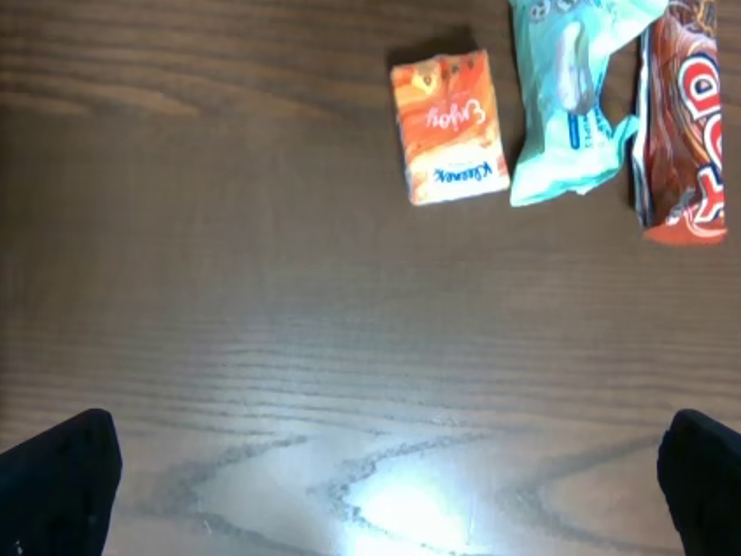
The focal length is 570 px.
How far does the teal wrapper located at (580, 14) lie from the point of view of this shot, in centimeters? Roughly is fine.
The depth is 28 cm.
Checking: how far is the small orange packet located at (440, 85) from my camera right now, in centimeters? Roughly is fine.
29 cm, roughly.
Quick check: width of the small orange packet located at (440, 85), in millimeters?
50 mm or so.
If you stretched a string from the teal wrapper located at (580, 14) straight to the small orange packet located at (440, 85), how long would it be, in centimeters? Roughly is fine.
It's about 8 cm.
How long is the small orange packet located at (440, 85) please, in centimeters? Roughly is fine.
Roughly 7 cm at its longest.
